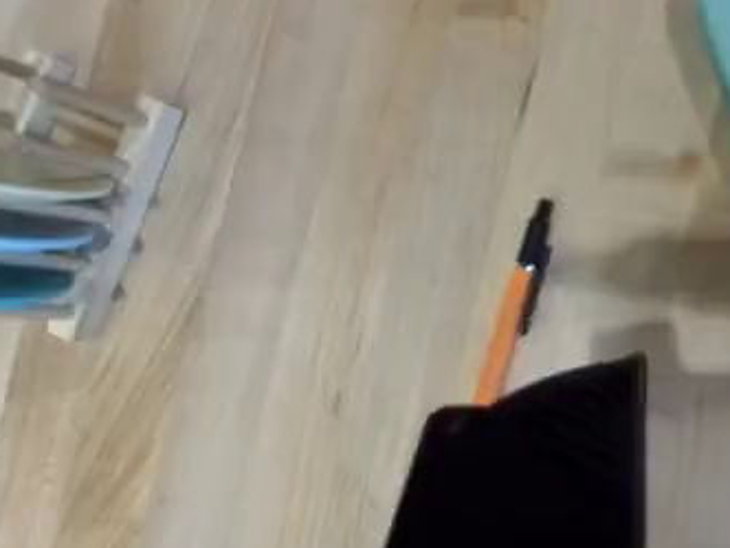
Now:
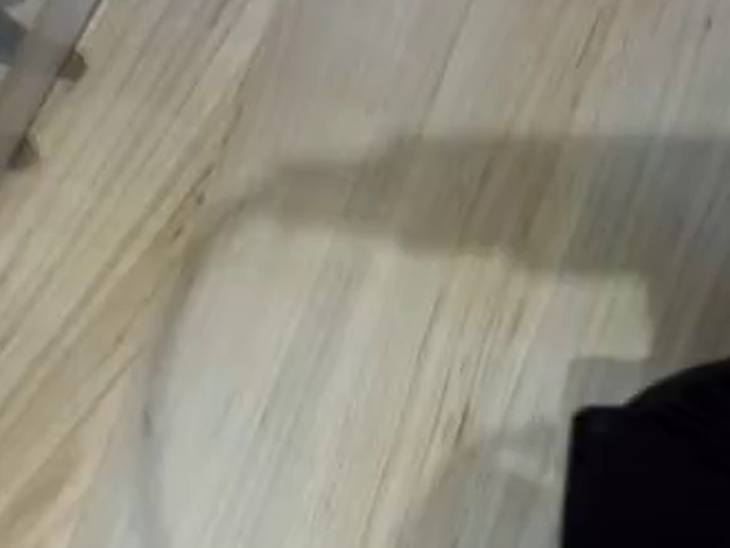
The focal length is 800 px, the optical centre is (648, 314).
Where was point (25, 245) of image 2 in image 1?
[122, 337]
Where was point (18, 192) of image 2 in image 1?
[118, 311]
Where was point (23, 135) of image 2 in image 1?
[117, 284]
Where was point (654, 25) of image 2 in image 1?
[410, 180]
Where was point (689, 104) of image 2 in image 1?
[432, 218]
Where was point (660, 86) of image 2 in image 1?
[417, 211]
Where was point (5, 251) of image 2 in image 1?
[113, 341]
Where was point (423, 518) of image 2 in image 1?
[321, 453]
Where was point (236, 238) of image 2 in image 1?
[218, 320]
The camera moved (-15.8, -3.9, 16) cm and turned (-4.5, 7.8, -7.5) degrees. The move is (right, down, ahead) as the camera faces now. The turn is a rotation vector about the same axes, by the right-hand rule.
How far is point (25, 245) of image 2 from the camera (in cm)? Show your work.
In image 1: (122, 337)
Lens distortion: small
With the camera's turn undone = (122, 337) rotated by (4.5, -7.8, 7.5) degrees = (-47, 189)
Shift in x = -47 - 25 = -72 px
Pixels from centre = -47 - 648 = -695 px
Depth = (focal length * move right - pixels from centre * move ahead) / shift = (800 * (-15.8) - (-695) * 16) / (-72) = (-12640 - (-11120)) / (-72) = -1520 / (-72) = 21.1 cm
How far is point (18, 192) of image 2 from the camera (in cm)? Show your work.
In image 1: (118, 311)
Lens distortion: small
With the camera's turn undone = (118, 311) rotated by (4.5, -7.8, 7.5) degrees = (-50, 159)
Shift in x = -50 - 18 = -68 px
Pixels from centre = -50 - 648 = -698 px
Depth = (focal length * move right - pixels from centre * move ahead) / shift = (800 * (-15.8) - (-698) * 16) / (-68) = (-12640 - (-11168)) / (-68) = -1472 / (-68) = 21.6 cm
